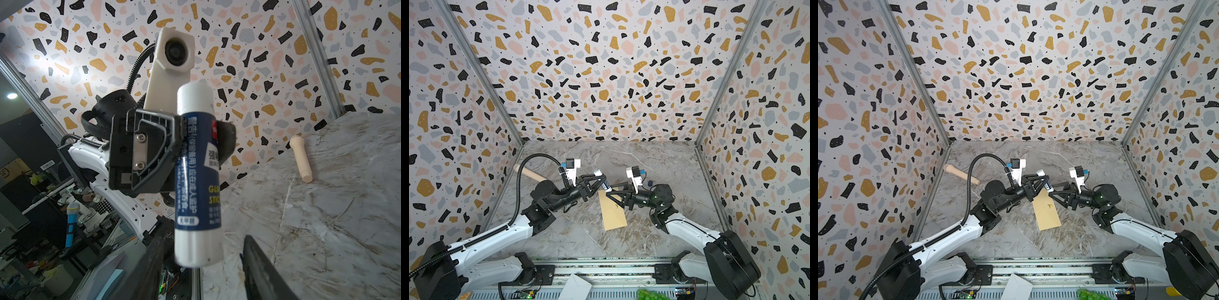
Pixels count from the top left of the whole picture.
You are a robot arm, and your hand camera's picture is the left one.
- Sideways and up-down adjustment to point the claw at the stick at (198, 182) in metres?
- To center the stick at (198, 182) on the tool axis, the gripper moves 0.001 m to the left and 0.035 m up.
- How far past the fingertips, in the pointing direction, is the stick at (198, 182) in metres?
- The approach depth from the fingertips to the stick at (198, 182) is about 0.007 m.
